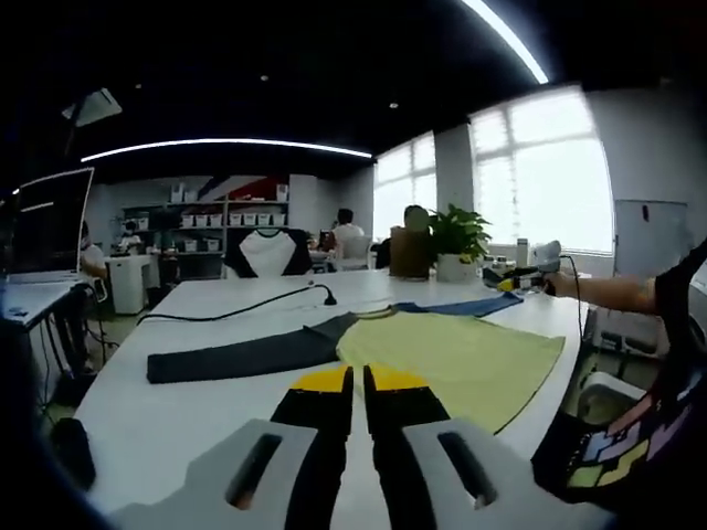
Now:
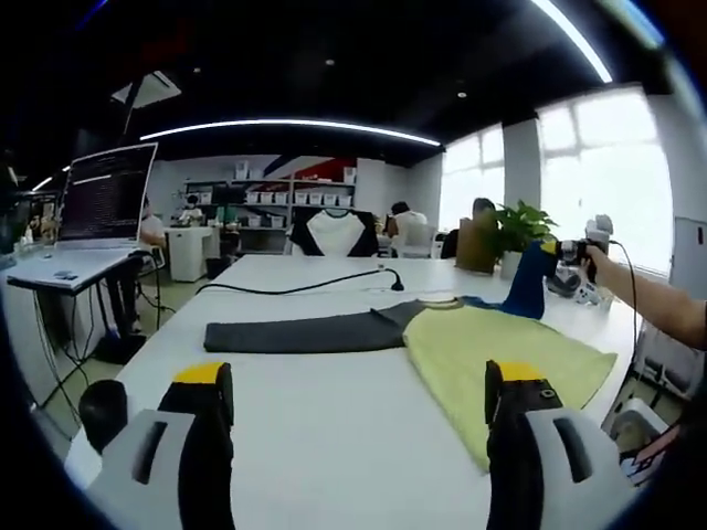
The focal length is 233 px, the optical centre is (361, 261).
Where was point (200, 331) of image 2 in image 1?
[143, 364]
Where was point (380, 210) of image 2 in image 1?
[314, 226]
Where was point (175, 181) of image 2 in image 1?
[113, 207]
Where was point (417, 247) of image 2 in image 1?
[354, 260]
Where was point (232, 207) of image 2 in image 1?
[169, 232]
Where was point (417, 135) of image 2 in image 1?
[348, 148]
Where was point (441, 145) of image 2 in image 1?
[372, 156]
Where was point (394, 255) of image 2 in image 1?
[331, 269]
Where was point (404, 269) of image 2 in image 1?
[337, 284]
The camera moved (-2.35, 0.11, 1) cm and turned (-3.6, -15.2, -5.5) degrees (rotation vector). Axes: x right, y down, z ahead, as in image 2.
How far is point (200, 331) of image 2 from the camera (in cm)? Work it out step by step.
In image 1: (143, 364)
Lens distortion: too large to triangulate
Depth ≈ 30.3 cm
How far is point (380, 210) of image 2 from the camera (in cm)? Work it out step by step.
In image 1: (314, 226)
Lens distortion: small
With the camera's turn undone = (314, 226) rotated by (3.6, 15.2, 5.5) degrees = (380, 210)
Disparity in x = 380 - 380 = 0 px, too small to triangulate
Depth ≈ 542.6 cm
